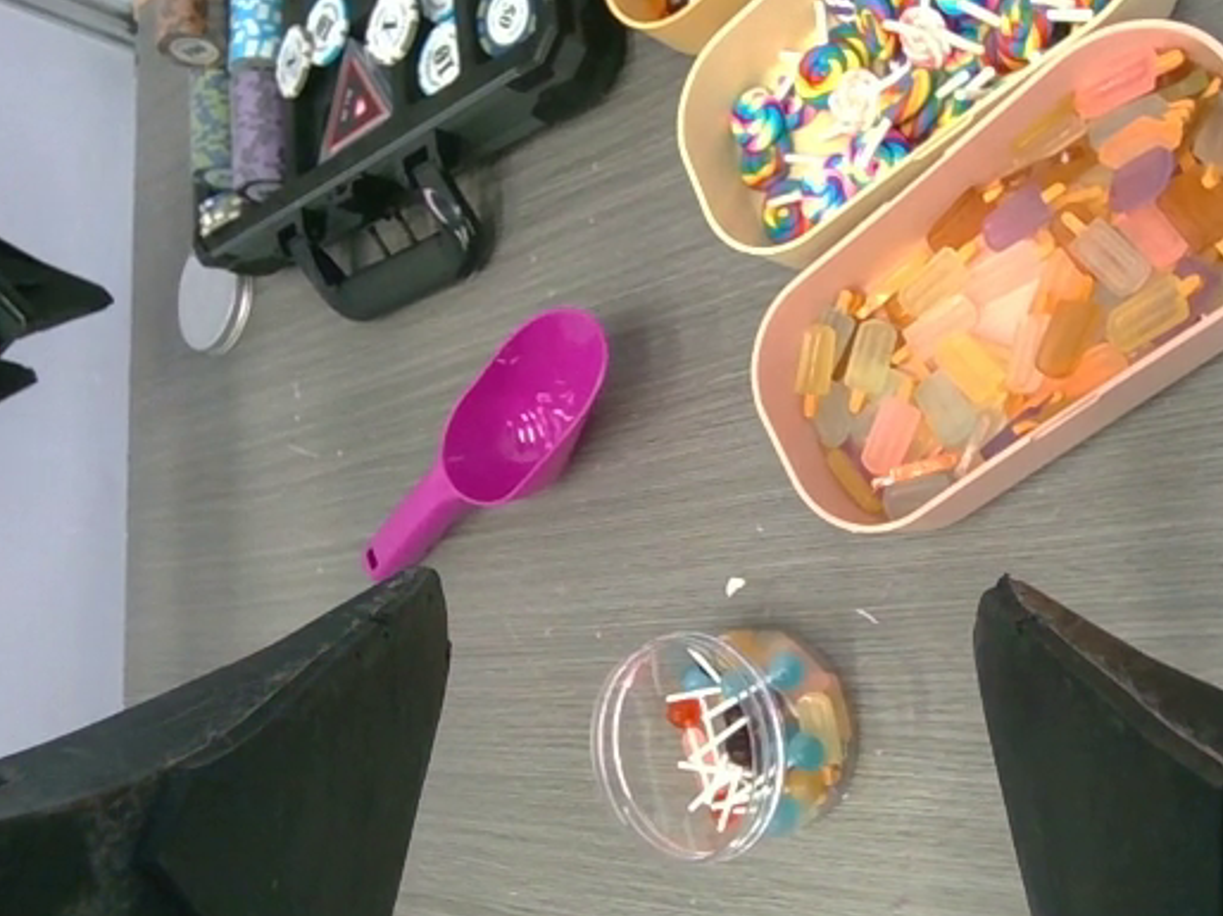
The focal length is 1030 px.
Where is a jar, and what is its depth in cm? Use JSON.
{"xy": [724, 724], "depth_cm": 40.5}
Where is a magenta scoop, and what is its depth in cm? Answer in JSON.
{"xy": [522, 410], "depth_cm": 49.6}
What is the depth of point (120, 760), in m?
0.079
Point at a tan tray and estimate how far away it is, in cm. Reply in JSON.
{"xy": [767, 29], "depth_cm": 41.3}
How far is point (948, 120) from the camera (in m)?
0.362
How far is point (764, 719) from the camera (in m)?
0.384
